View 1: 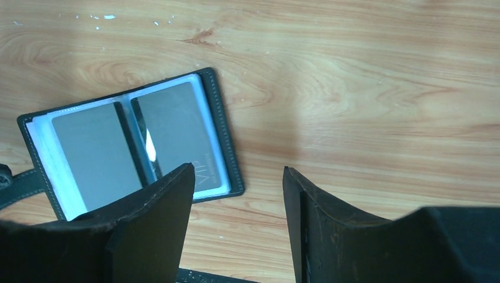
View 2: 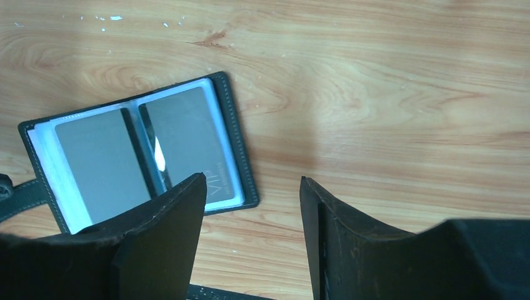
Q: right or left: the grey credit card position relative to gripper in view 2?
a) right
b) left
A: b
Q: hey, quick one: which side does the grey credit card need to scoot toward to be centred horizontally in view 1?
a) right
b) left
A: a
